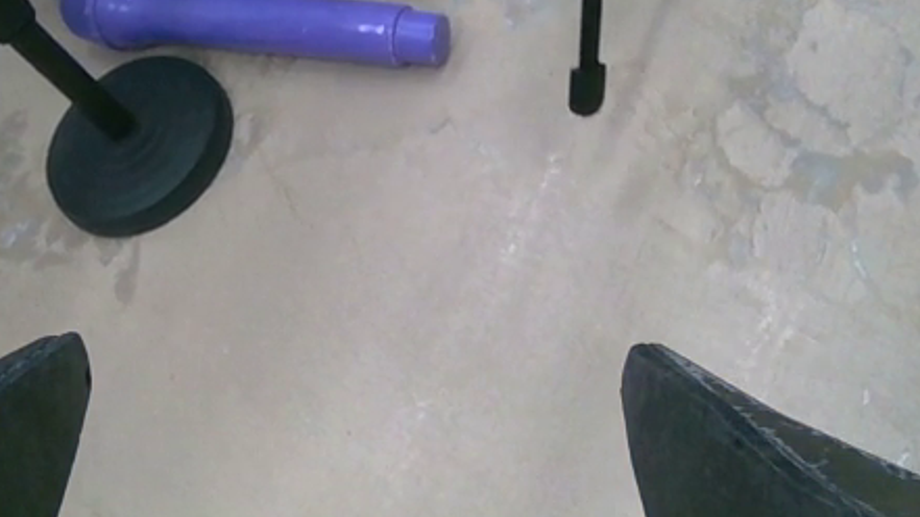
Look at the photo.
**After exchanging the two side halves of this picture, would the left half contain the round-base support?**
No

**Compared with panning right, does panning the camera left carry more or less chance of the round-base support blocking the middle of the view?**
More

